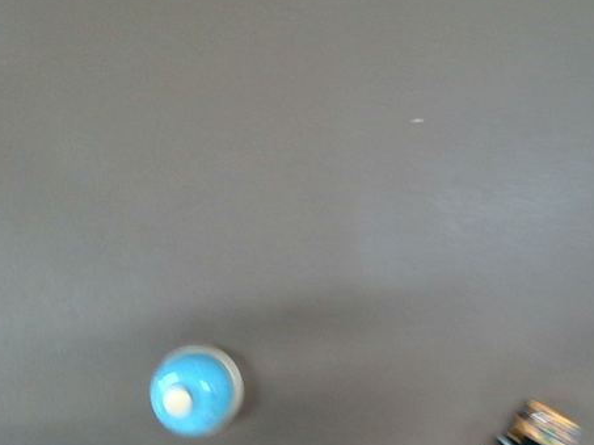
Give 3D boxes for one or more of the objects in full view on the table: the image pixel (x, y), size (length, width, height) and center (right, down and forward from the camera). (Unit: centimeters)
blue plastic object: [196, 391]; [5.6, 5.4, 4.6]; [-6.8, 11.9, 36.3] cm

